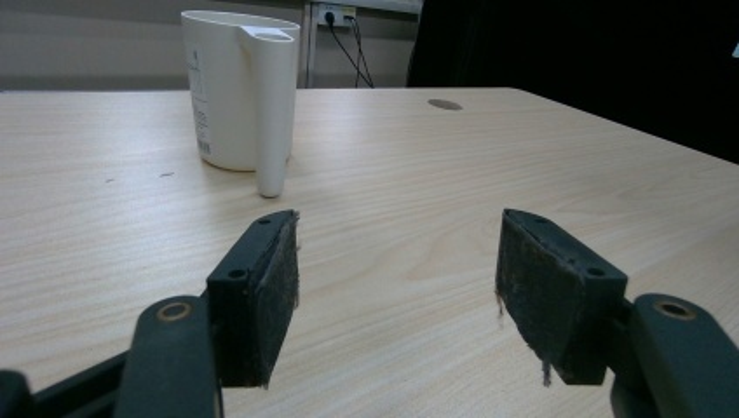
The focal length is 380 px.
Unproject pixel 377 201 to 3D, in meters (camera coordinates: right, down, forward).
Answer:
(0.005, -0.006, 0.267)

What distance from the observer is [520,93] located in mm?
687

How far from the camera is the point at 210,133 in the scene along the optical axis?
25.9 cm

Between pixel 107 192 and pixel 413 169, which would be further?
pixel 413 169

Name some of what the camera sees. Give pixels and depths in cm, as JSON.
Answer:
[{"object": "white cup", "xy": [237, 89], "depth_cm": 23.8}]

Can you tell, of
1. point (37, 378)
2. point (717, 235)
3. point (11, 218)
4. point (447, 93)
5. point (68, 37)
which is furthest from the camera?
point (68, 37)

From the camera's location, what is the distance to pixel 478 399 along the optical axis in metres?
0.145

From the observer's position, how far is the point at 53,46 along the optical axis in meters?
1.195

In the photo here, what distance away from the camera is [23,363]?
0.132 m

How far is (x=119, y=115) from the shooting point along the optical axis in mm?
335

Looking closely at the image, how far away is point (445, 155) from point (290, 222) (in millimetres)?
286

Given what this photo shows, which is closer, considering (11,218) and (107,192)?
(11,218)

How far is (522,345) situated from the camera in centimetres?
17.1

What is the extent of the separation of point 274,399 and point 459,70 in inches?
59.49

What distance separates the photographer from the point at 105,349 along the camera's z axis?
14.1 centimetres

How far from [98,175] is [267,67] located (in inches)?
5.57

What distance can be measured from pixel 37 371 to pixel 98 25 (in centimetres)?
148.7

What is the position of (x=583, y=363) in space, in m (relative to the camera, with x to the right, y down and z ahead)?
(0.040, 0.029, 0.071)
